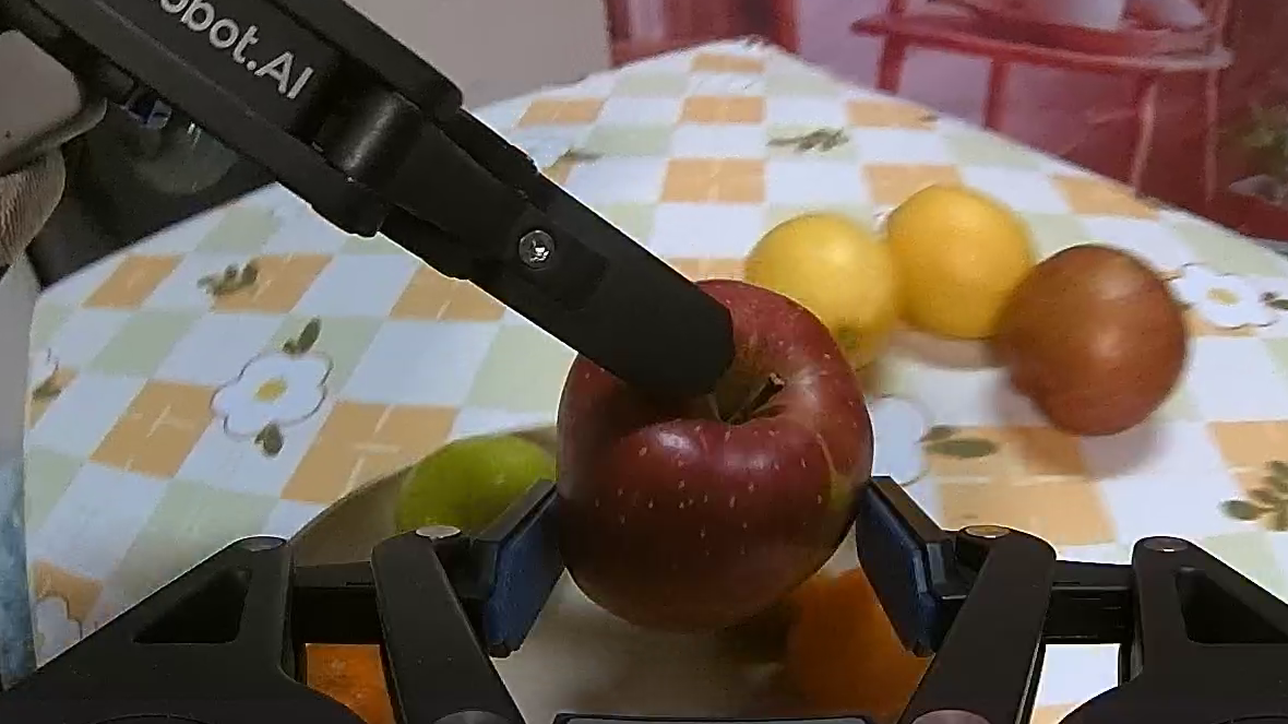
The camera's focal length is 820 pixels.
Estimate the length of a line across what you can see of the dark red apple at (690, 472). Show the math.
Actual size: about 5.9 cm
Edge pixels: (564, 550), (853, 373)
Size in pixels = sqrt((853 - 564)^2 + (550 - 373)^2) = 339 px
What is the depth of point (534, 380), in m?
0.307
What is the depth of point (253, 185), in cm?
109.9
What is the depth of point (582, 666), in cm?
19.7
